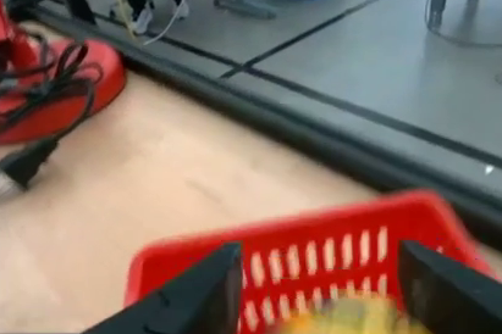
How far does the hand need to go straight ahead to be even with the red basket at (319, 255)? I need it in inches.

1 inch in the pointing direction.

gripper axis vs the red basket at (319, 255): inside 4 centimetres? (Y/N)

Y.

